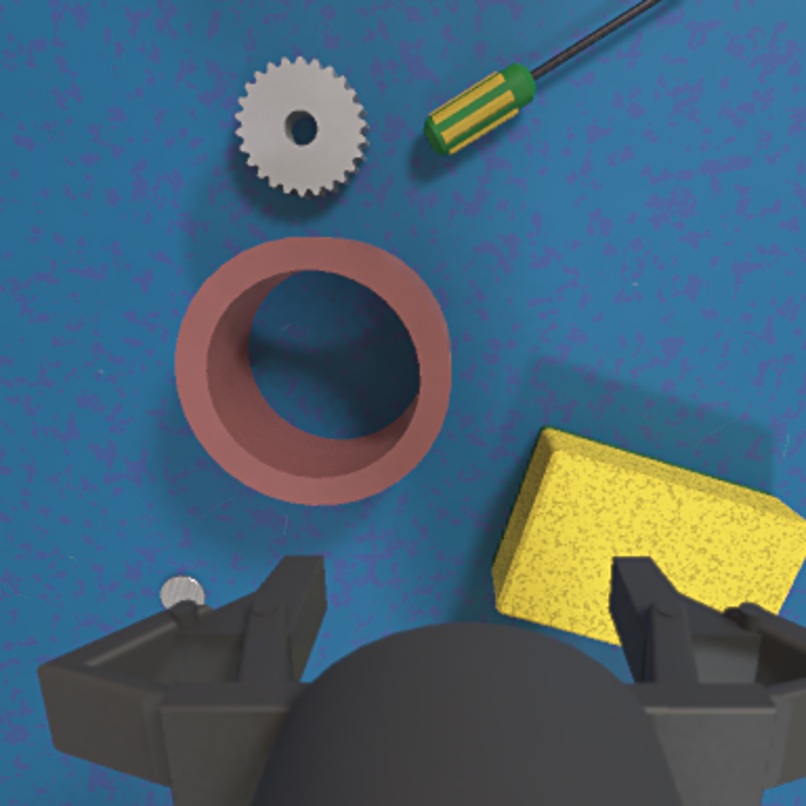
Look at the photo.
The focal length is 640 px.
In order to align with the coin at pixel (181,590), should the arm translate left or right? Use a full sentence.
The coin at pixel (181,590) is positioned to the gripper's left.
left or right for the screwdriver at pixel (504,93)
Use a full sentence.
Measured against the claw, the screwdriver at pixel (504,93) lies right.
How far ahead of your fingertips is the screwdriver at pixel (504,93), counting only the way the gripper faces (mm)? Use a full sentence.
In the gripper's forward direction, the gap from the tips to the screwdriver at pixel (504,93) measures 132 millimeters.
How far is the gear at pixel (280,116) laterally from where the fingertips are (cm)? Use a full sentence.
Lining my fingers up with the gear at pixel (280,116) takes a sideways move of 7.1 centimeters left.
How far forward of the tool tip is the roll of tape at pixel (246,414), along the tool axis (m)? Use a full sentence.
To be level with the roll of tape at pixel (246,414), the gripper must still advance 0.116 meters.
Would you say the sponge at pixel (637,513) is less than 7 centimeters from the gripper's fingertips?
nope
